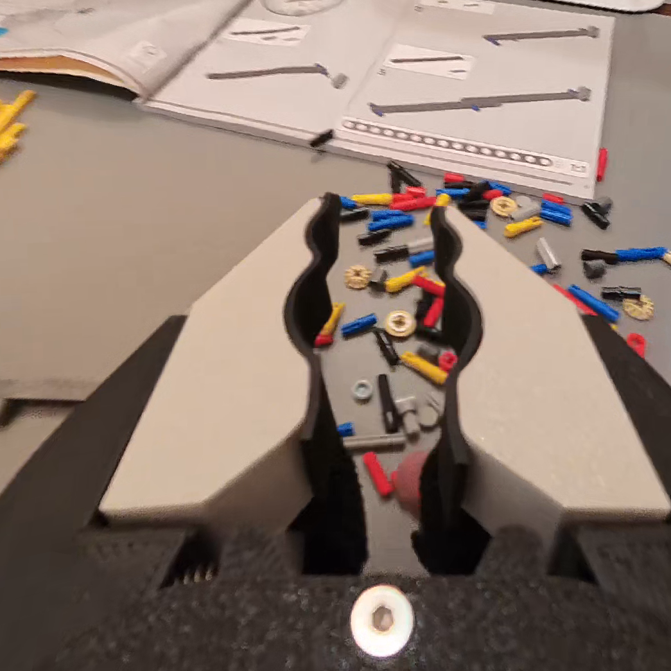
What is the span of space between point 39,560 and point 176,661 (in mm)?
23

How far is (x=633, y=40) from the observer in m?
0.315

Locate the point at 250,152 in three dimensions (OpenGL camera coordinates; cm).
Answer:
(-4.6, 10.7, -28.7)

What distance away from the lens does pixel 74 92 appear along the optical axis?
0.330 metres

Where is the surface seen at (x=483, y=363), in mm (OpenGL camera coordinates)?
(25, -4, -83)

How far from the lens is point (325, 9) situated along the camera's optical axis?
352 mm

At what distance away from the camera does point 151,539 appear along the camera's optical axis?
0.067m

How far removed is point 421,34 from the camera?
330 millimetres

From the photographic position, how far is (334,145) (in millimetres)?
279

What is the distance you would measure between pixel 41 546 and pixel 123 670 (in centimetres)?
2.1

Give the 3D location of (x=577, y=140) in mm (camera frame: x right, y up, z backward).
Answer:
(138, 112, -264)

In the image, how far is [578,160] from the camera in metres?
0.257

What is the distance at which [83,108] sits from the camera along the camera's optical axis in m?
0.321

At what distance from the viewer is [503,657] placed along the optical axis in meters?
0.050
